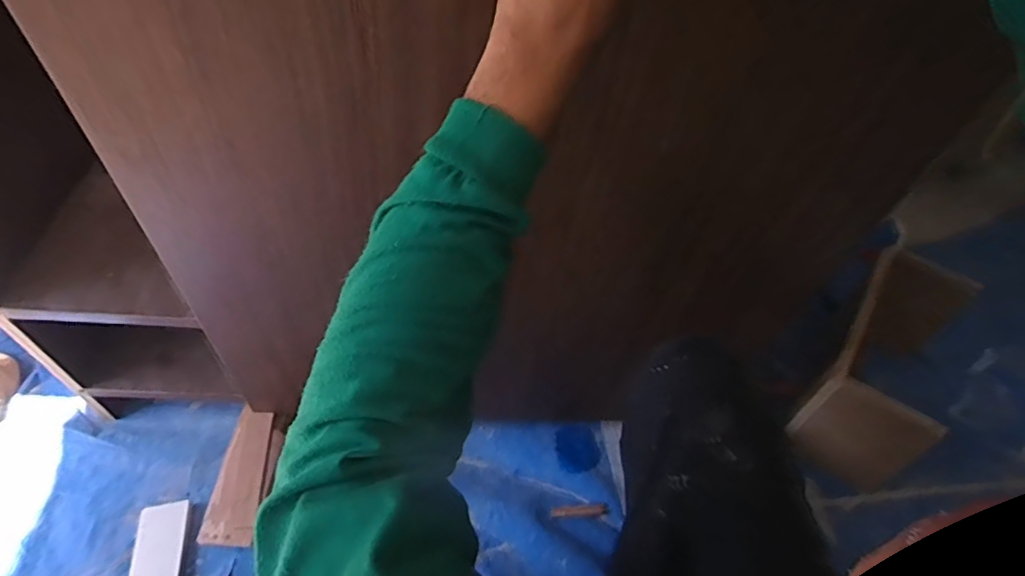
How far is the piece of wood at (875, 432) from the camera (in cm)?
91.5
